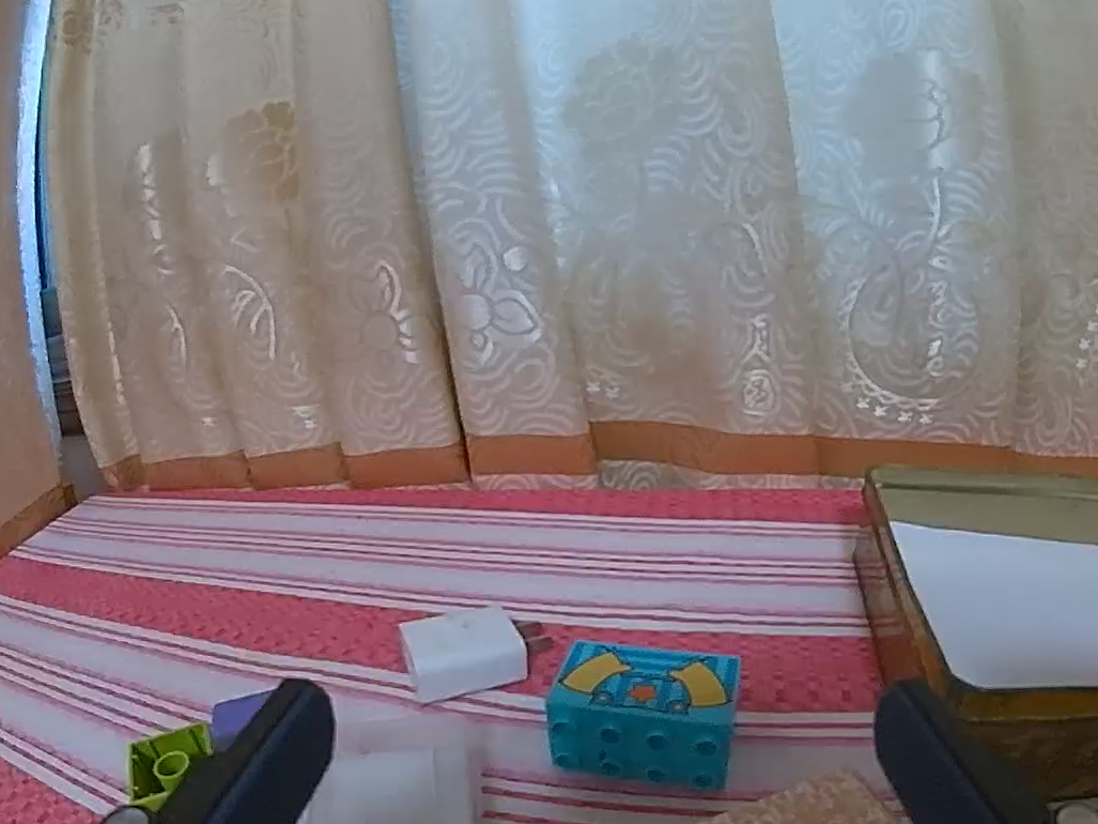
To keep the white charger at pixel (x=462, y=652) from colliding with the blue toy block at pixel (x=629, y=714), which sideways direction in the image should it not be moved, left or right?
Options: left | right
right
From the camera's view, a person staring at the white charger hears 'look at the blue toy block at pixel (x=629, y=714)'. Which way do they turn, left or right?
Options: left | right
right
